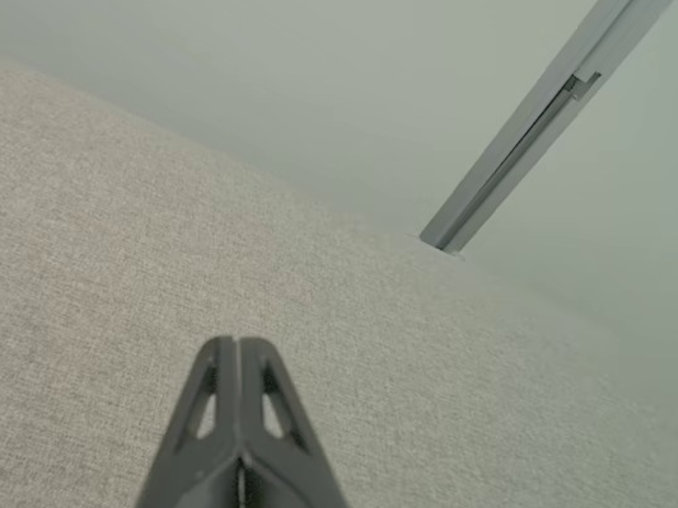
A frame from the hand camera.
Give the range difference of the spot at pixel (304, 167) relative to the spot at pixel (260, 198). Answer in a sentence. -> It's 0.353 m farther away.
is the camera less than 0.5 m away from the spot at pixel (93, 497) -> Yes
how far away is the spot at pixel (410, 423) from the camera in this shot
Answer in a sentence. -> It's 0.305 m away.
